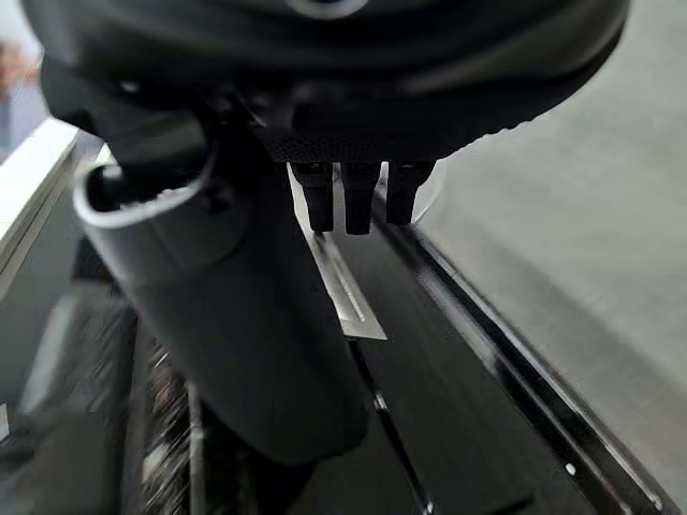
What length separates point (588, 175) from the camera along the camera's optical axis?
0.57 metres

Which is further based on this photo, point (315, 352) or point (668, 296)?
point (668, 296)

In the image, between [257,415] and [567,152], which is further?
[567,152]

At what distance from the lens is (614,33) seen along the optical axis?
4.4cm

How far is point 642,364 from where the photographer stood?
1.495 feet

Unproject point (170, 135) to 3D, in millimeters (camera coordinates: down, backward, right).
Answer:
(-18, -46, -25)

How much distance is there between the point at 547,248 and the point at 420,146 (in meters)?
0.65

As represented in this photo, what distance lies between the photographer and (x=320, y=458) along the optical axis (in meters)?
0.07

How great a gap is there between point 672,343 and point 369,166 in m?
0.56

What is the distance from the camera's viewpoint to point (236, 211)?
0.05 meters

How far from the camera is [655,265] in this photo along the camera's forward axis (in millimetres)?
473

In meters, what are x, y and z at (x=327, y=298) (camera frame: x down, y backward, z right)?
(0.008, -0.072, -0.005)

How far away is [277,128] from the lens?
54 mm

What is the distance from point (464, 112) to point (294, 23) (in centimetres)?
2.9

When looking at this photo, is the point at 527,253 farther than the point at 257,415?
Yes

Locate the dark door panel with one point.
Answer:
[451, 366]

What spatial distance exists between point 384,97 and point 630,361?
0.61 m

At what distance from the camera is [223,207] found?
0.05 meters
